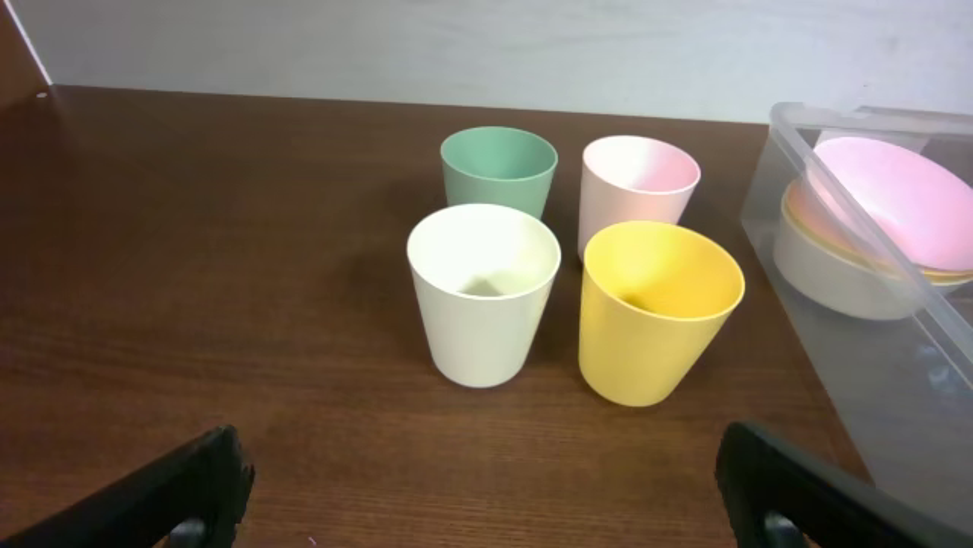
<question>To line the green cup near column 497, row 159 up horizontally with the yellow plastic cup near column 663, row 279 in the image, which way should it slide, left or right?</question>
<answer>right</answer>
<question>Mirror the photo across its vertical centre line. From the green cup near column 497, row 159, which way is the yellow plastic cup near column 663, row 279 now, right or left?</question>
<answer>left</answer>
